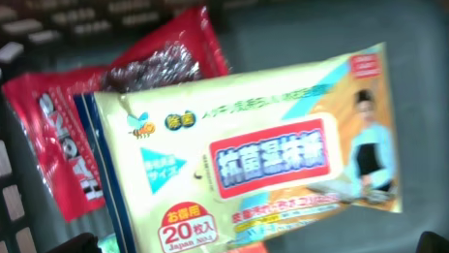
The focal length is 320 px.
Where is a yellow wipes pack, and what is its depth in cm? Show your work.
Pixel: (249, 166)
Edge pixels: (105, 192), (390, 110)
Span in the image = √((390 − 105)² + (192 − 110)²) = 297 px
True span ≈ 21.6 cm
Distance from the camera = focal length × true span ÷ span in the image = 320 × 21.6 ÷ 297 = 23.3 cm
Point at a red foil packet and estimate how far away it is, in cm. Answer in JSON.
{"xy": [56, 147], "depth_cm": 23.7}
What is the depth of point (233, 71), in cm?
25.7
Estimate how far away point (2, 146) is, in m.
0.237
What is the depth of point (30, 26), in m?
0.205
